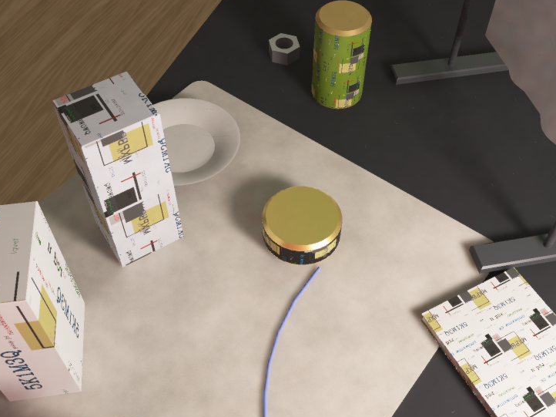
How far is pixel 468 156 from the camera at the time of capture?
792 millimetres

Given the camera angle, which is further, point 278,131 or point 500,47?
point 278,131

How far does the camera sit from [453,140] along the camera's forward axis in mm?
808

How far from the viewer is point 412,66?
2.855ft

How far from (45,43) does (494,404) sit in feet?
6.00

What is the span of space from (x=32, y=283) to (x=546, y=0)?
539 millimetres

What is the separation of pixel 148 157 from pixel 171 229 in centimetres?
11.7

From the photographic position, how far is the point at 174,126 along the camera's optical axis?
0.81m

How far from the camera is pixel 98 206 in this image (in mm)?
633

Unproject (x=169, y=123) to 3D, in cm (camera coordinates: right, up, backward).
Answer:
(-13.4, 10.5, -81.3)

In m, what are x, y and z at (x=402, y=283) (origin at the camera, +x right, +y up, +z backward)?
(0.129, -0.077, -0.681)

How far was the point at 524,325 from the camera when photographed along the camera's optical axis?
639mm

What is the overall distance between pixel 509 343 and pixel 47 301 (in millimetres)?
422

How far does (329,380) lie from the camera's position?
2.024ft

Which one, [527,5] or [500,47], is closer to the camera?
[527,5]

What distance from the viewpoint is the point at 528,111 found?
83.9 cm

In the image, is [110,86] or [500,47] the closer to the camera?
[110,86]
